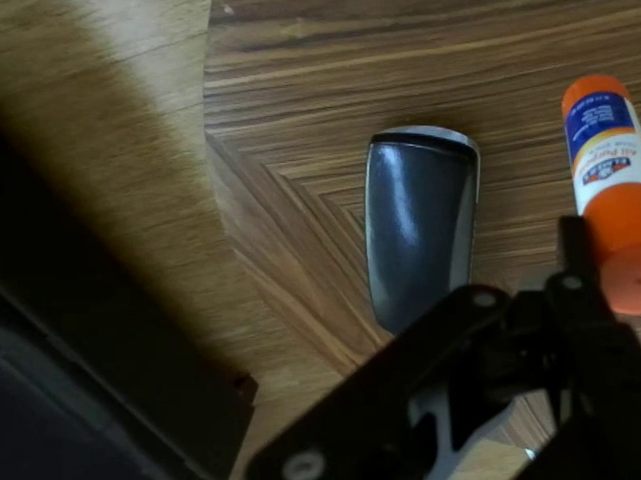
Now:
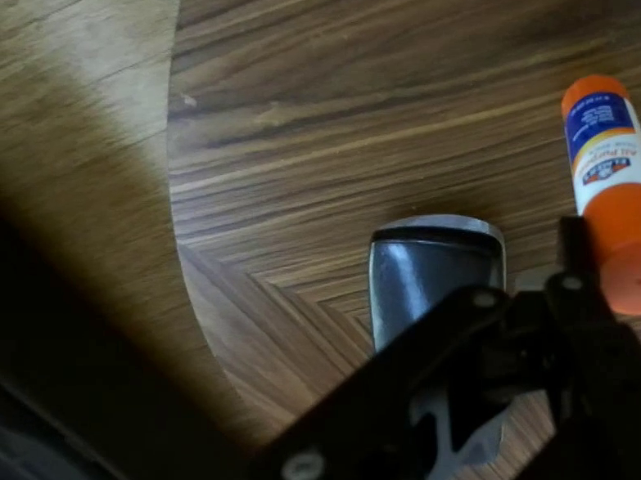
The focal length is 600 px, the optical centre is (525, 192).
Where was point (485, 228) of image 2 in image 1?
[465, 140]
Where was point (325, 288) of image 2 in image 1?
[327, 182]
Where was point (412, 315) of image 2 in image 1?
[399, 207]
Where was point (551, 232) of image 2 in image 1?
[519, 151]
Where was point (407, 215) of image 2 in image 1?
[401, 124]
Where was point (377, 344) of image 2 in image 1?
[368, 231]
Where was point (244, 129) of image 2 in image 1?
[272, 38]
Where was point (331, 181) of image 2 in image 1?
[340, 90]
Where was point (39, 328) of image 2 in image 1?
[23, 231]
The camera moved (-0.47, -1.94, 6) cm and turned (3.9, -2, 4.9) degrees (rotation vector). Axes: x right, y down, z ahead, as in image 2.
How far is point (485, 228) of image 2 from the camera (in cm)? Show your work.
Same point in image 1: (465, 140)
Lens distortion: small
With the camera's turn undone = (465, 140) rotated by (-3.9, 2, -4.9) degrees = (484, 185)
Disparity in y = 185 - 228 = -43 px
Pixels from centre = 185 - 192 = -7 px
Depth = (focal length * move down - pixels from centre * move ahead) / disparity = (600 * (-1.94) - (-7) * 6) / (-43) = (-1164 - (-42)) / (-43) = -1122 / (-43) = 26.1 cm
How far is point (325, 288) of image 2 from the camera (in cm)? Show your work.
Same point in image 1: (327, 182)
Lens distortion: small
With the camera's turn undone = (327, 182) rotated by (-3.9, 2, -4.9) degrees = (351, 239)
Disparity in y = 239 - 288 = -49 px
Pixels from centre = 239 - 192 = 47 px
Depth = (focal length * move down - pixels from centre * move ahead) / disparity = (600 * (-1.94) - 47 * 6) / (-49) = (-1164 - 282) / (-49) = -1446 / (-49) = 29.5 cm
